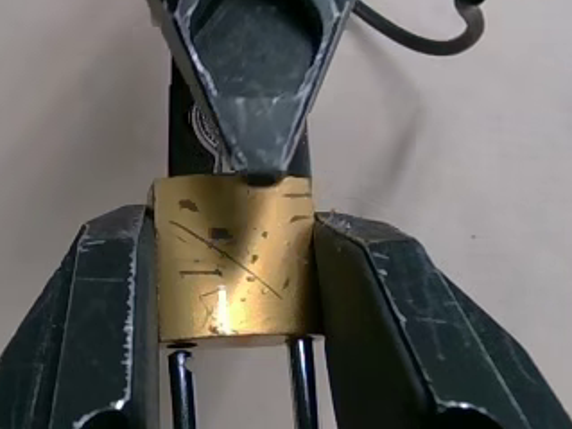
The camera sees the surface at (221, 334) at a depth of 9.5 centimeters.
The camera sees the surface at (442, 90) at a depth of 27.5 centimeters.
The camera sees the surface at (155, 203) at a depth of 10.2 centimeters.
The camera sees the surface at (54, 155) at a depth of 20.3 centimeters.
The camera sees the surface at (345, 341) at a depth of 9.3 centimeters.
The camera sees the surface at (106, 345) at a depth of 6.6 centimeters.
